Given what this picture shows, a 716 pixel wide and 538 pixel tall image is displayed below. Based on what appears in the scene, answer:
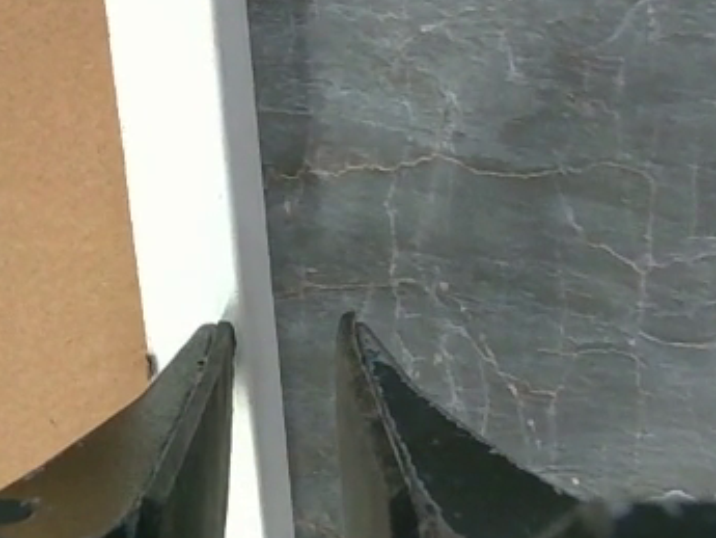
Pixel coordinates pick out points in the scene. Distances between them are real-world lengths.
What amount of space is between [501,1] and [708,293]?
6.6 centimetres

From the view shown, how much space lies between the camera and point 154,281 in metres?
0.156

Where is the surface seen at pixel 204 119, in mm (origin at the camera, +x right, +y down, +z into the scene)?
(-25, -24, 144)

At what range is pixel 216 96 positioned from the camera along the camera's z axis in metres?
0.143

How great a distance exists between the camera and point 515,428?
0.180m

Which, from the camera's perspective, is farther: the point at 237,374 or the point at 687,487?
the point at 687,487

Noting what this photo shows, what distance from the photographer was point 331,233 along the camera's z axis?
0.566 ft

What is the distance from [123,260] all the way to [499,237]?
0.227 feet

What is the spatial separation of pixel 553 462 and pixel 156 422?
0.346 ft

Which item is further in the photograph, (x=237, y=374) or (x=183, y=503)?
(x=237, y=374)

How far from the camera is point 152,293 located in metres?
0.156

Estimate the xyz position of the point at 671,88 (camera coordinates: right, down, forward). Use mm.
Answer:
(55, -32, 160)

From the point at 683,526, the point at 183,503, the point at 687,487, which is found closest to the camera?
the point at 683,526

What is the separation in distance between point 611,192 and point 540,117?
0.062 ft

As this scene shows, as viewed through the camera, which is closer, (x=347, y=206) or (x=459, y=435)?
(x=459, y=435)

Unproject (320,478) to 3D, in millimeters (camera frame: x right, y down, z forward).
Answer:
(-8, 43, 187)

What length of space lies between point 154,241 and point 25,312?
30 mm

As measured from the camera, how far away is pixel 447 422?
0.331 ft

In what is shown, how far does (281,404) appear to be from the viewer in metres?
0.177

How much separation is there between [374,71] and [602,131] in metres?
0.042

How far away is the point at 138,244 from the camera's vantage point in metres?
0.155

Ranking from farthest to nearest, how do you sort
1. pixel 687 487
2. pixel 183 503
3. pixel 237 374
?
pixel 687 487 > pixel 237 374 > pixel 183 503

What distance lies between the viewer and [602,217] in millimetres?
167
